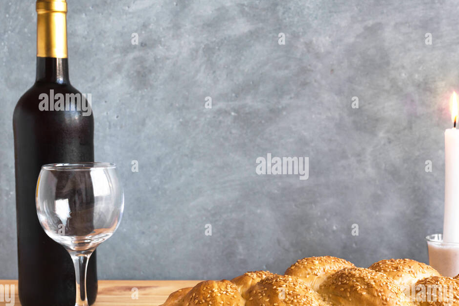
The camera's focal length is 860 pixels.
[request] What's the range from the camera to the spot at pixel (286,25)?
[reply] 0.942 m
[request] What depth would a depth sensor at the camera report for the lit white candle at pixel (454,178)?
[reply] 0.840 m
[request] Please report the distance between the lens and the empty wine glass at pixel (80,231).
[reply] 0.732 m
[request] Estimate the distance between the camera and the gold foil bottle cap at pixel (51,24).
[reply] 0.785 m
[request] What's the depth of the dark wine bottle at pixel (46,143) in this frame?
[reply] 0.794 m
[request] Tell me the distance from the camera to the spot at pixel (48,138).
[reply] 0.793 m
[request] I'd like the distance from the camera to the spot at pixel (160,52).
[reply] 0.945 m
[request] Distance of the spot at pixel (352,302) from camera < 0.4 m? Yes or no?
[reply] no
